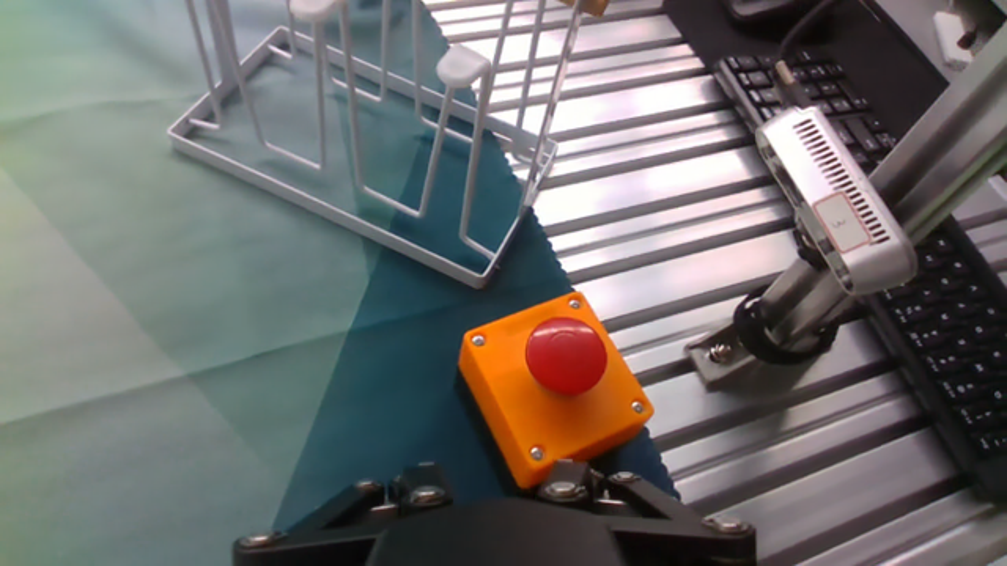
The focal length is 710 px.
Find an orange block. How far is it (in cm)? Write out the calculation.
Position in the image: (557, 392)
Edge pixels: (518, 314), (590, 457)
Size in pixels = √((590 - 518)² + (457 - 314)²) = 160 px
True size ≈ 8.0 cm
Depth = focal length × true size / size in pixels = 710 × 8.0 / 160 = 35.5 cm
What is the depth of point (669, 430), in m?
0.420
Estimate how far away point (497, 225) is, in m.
0.479
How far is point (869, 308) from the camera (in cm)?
47.8
